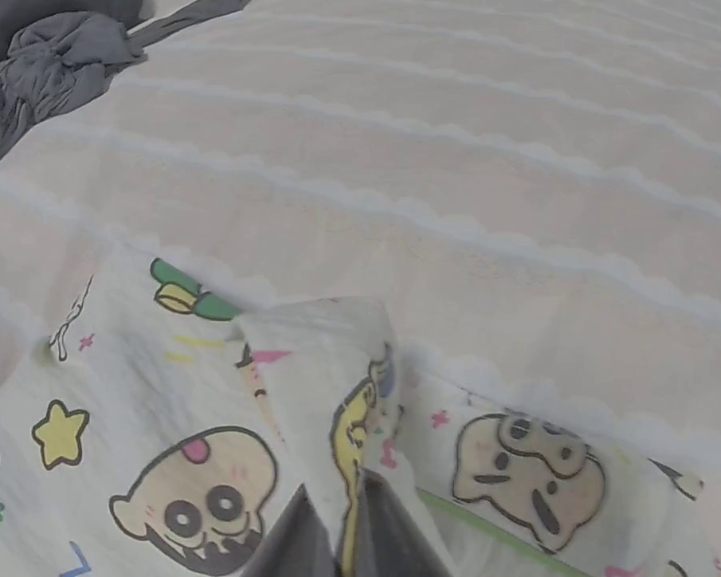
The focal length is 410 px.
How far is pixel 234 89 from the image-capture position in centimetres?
31.1

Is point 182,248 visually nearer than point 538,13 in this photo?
Yes

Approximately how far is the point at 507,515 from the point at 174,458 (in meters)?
0.10

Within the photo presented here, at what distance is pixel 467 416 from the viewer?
5.96 inches

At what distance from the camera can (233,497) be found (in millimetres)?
109

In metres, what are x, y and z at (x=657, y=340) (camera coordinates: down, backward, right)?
(0.027, -0.177, 0.145)

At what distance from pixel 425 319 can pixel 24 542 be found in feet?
0.60

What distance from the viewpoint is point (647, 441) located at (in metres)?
0.15

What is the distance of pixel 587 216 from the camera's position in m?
0.22

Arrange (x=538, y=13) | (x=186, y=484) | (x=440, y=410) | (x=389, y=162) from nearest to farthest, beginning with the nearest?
(x=186, y=484)
(x=440, y=410)
(x=389, y=162)
(x=538, y=13)

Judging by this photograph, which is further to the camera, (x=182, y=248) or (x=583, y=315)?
(x=182, y=248)

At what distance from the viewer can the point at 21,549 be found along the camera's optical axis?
9.7 centimetres

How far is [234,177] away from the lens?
0.825 feet

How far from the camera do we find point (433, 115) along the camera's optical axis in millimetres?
273

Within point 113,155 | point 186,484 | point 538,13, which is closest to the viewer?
point 186,484

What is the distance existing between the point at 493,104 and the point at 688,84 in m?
0.21

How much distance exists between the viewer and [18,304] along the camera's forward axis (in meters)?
0.21

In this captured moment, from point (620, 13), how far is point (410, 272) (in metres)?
0.45

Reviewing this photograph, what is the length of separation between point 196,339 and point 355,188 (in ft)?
0.47

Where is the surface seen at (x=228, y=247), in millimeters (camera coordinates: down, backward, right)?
(-22, -221, -73)

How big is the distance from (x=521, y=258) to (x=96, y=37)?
454 millimetres

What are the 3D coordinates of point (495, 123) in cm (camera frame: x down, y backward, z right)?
(-11.3, -26.6, 9.5)

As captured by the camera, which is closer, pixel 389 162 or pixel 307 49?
pixel 389 162
